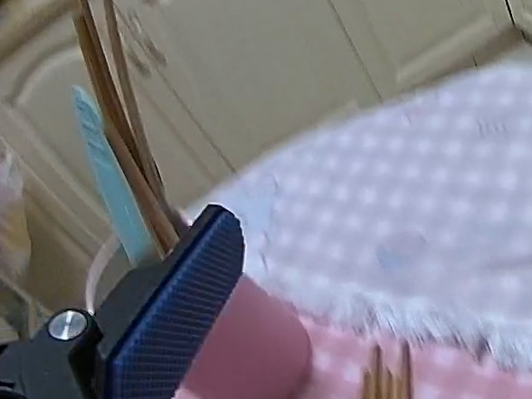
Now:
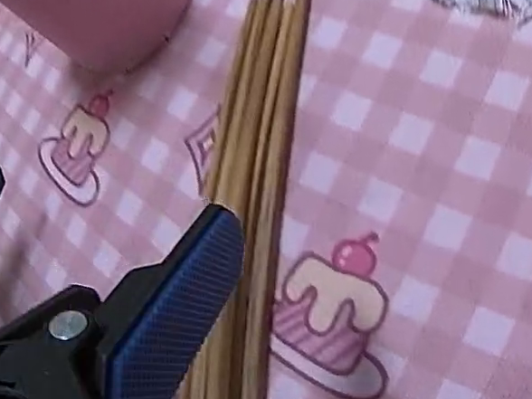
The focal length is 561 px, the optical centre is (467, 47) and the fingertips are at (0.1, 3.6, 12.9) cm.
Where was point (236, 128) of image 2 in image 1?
out of view
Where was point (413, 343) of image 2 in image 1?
out of view
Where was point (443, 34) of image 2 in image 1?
[514, 392]
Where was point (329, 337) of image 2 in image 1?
out of view
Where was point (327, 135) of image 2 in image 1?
out of view
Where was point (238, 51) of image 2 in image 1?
out of view
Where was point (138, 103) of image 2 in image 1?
out of view
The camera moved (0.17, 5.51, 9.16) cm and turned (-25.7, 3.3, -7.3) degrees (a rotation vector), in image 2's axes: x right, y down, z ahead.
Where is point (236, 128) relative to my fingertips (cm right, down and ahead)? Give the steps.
In image 1: out of view, so can't triangulate
Depth ~ 18.9 cm
Right of the camera ~ -8.3 cm
Down from the camera ~ 2.9 cm
Offset = (right, down, depth) - fingertips = (-8.3, 2.9, 18.9) - (0.1, 3.6, 12.9) = (-8.4, -0.7, 6.0) cm
Between the fingers? no
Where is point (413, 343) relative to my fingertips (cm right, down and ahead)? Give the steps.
In image 1: out of view, so can't triangulate
Depth ~ 14.9 cm
Right of the camera ~ -1.6 cm
Down from the camera ~ 8.8 cm
Offset = (right, down, depth) - fingertips = (-1.6, 8.8, 14.9) - (0.1, 3.6, 12.9) = (-1.7, 5.2, 2.0) cm
Between the fingers? no
